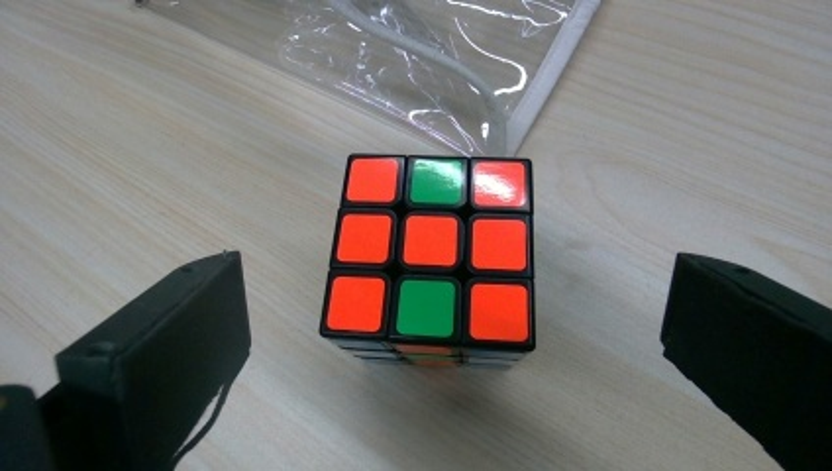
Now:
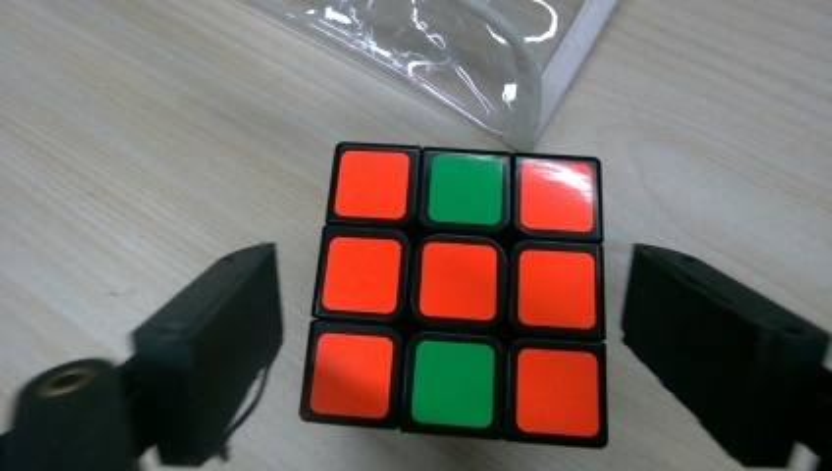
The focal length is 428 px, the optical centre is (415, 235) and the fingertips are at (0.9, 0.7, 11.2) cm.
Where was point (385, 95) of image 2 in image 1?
[391, 135]
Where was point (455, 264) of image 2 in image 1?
[428, 230]
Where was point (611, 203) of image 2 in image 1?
[568, 209]
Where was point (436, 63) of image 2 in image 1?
[431, 111]
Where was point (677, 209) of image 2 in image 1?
[624, 214]
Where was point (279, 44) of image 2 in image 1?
[310, 100]
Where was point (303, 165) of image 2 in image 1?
[325, 188]
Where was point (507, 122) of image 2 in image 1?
[483, 151]
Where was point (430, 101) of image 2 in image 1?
[426, 138]
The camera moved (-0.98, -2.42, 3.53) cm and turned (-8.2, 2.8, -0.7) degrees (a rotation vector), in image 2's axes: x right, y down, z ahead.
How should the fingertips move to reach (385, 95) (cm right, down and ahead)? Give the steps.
Match in image 1: (391, 135)
Lens distortion: small
Without the rotation = (391, 135) rotated by (8.2, -2.8, 0.7) degrees = (370, 67)
Shift in y = 67 - 95 = -28 px
Pixels from centre = 67 - 235 = -168 px
Depth = (focal length * move down - pixels from centre * move ahead) / shift = (428 * (-2.42) - (-168) * 3.53) / (-28) = (-1035.76 - (-593.04)) / (-28) = -442.72 / (-28) = 15.8 cm
Right of the camera = (x - centre x) * depth / focal length = (385 - 415) * 15.8 / 428 = -1.1 cm
Down from the camera = (y - centre y) * depth / focal length = (95 - 235) * 15.8 / 428 = -5.2 cm
Offset = (right, down, depth) - fingertips = (-1.1, -5.2, 15.8) - (0.9, 0.7, 11.2) = (-2.0, -5.9, 4.6) cm
Between the fingers? no
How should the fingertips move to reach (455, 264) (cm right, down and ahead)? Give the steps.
Match in image 1: (428, 230)
Lens distortion: small
Without the rotation = (428, 230) rotated by (8.2, -2.8, 0.7) degrees = (408, 168)
Shift in y = 168 - 264 = -96 px
Pixels from centre = 168 - 235 = -67 px
Depth = (focal length * move down - pixels from centre * move ahead) / shift = (428 * (-2.42) - (-67) * 3.53) / (-96) = (-1035.76 - (-236.51)) / (-96) = -799.25 / (-96) = 8.3 cm
Right of the camera = (x - centre x) * depth / focal length = (455 - 415) * 8.3 / 428 = 0.8 cm
Down from the camera = (y - centre y) * depth / focal length = (264 - 235) * 8.3 / 428 = 0.6 cm
Offset = (right, down, depth) - fingertips = (0.8, 0.6, 8.3) - (0.9, 0.7, 11.2) = (-0.1, -0.1, -2.9) cm
Between the fingers? maybe
